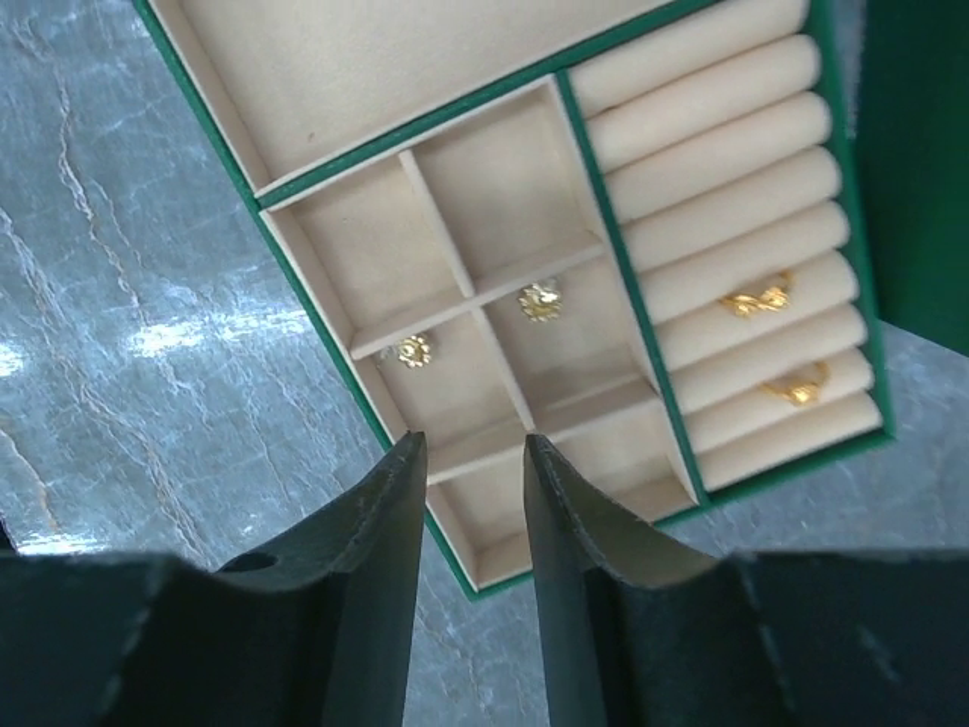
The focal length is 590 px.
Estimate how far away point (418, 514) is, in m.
0.135
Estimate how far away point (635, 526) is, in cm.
8.8
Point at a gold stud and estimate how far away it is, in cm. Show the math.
Pixel: (539, 302)
Edges: (522, 308), (560, 295)
Size in the image = √((560 − 522)² + (308 − 295)²) = 40 px
Physical size ≈ 1.3 cm
Depth = focal length × physical size ÷ size in the image = 590 × 1.3 ÷ 40 = 19.2 cm
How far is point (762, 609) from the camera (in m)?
0.033
